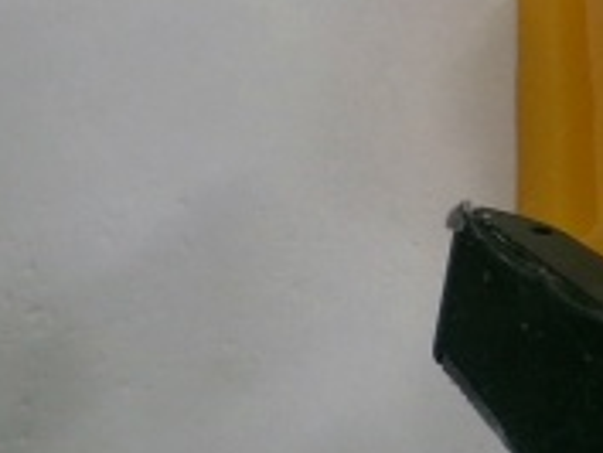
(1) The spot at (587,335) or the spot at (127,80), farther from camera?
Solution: Between the spot at (127,80) and the spot at (587,335), the one that lies farther from the camera is the spot at (127,80).
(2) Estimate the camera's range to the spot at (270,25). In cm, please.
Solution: Along the camera's viewing axis, the spot at (270,25) is 19.8 cm out.
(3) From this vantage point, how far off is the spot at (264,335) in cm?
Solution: In this image, the depth of the spot at (264,335) is roughly 15.6 cm.
